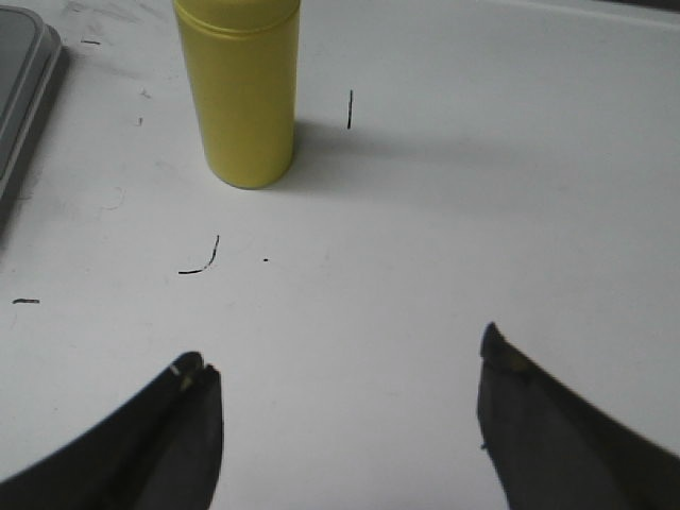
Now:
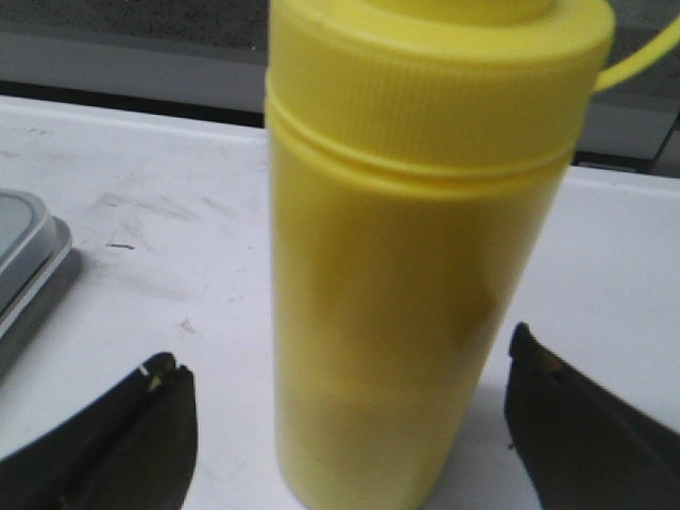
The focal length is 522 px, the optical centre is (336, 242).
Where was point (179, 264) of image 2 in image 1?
[132, 54]
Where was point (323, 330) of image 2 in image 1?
[208, 91]
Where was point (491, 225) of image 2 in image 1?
[262, 47]
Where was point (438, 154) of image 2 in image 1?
[232, 23]
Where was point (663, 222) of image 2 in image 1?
[461, 16]
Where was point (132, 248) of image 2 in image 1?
[98, 43]
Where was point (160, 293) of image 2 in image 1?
[124, 75]
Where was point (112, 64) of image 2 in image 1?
out of view
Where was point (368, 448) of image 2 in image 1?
[240, 147]
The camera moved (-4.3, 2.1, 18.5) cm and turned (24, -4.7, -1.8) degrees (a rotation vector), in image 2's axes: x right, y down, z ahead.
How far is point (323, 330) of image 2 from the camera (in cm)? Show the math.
Same point in image 1: (208, 91)
Lens distortion: small
With the camera's turn undone = (208, 91) rotated by (-24, 4.7, 1.8) degrees = (258, 312)
Disparity in x = 258 - 323 = -65 px
Pixels from centre = 258 - 336 = -78 px
Depth = (focal length * move right - pixels from centre * move ahead) / disparity = (522 * (-4.3) - (-78) * 18.5) / (-65) = (-2244.6 - (-1443)) / (-65) = -801.6 / (-65) = 12.3 cm
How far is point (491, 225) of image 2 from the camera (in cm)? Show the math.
Same point in image 1: (262, 47)
Lens distortion: small
With the camera's turn undone = (262, 47) rotated by (-24, 4.7, 1.8) degrees = (311, 273)
Disparity in x = 311 - 491 = -180 px
Pixels from centre = 311 - 336 = -25 px
Depth = (focal length * move right - pixels from centre * move ahead) / disparity = (522 * (-4.3) - (-25) * 18.5) / (-180) = (-2244.6 - (-462.5)) / (-180) = -1782.1 / (-180) = 9.9 cm
